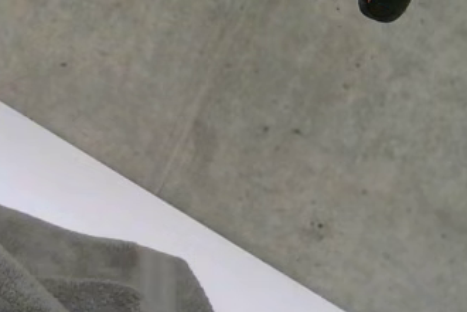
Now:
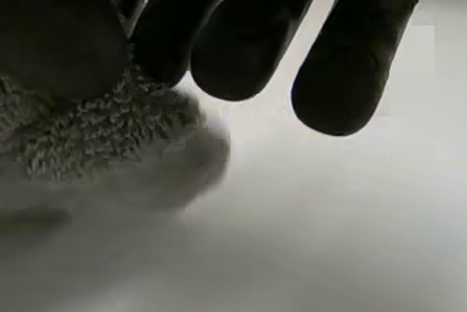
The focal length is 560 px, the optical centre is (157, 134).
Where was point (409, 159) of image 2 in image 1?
out of view
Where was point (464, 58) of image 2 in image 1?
out of view
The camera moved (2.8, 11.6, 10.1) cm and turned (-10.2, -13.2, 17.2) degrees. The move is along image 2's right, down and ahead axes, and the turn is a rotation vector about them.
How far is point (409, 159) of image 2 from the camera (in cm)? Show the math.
In image 1: out of view, so can't triangulate
Estimated depth ≈ 31.3 cm
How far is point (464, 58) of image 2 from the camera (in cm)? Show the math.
In image 1: out of view, so can't triangulate
Estimated depth ≈ 42.6 cm
